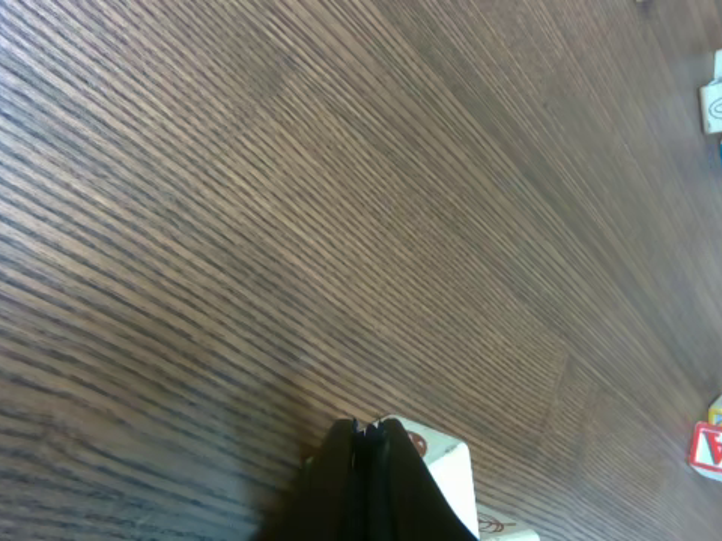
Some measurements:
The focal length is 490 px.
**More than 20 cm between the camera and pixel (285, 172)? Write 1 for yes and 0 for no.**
0

